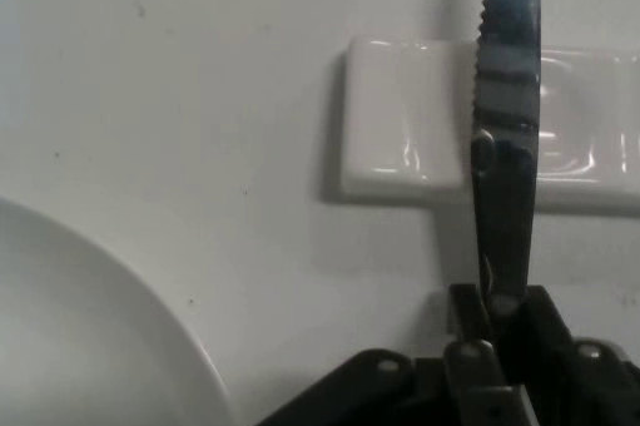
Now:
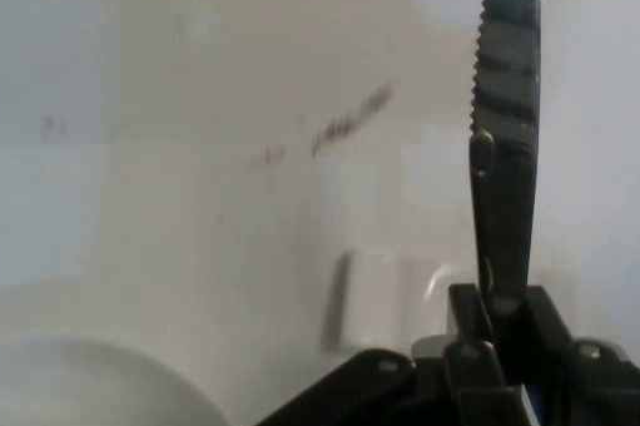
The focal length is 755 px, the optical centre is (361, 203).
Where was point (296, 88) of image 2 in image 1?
out of view
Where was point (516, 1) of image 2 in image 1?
moved
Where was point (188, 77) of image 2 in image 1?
out of view
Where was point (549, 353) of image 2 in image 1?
on the gripper
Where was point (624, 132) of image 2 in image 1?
out of view
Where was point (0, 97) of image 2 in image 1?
out of view
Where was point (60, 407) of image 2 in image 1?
out of view
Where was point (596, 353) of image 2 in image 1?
on the gripper
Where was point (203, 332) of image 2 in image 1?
[123, 186]
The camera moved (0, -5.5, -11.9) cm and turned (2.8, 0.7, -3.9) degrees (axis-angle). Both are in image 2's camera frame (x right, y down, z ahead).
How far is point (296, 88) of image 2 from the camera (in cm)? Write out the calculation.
Same point in image 1: out of view, so can't triangulate
Estimated depth ≈ 34.9 cm
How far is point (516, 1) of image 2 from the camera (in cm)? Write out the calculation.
Same point in image 1: it moved, so can't triangulate
Estimated depth ≈ 16.1 cm
